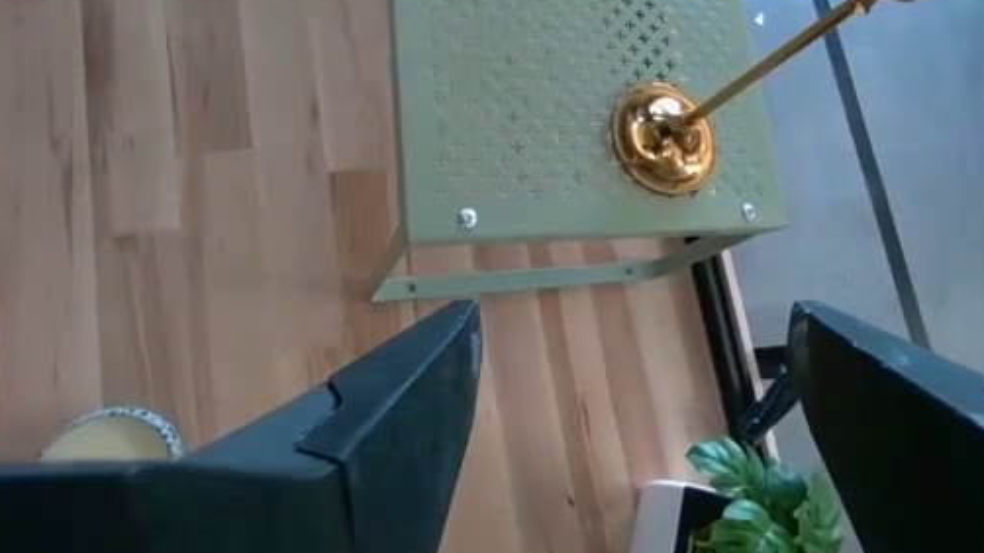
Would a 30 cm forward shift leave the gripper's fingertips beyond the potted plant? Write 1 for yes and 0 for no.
1

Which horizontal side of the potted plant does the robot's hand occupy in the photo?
Left.

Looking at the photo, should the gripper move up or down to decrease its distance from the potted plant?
Down.

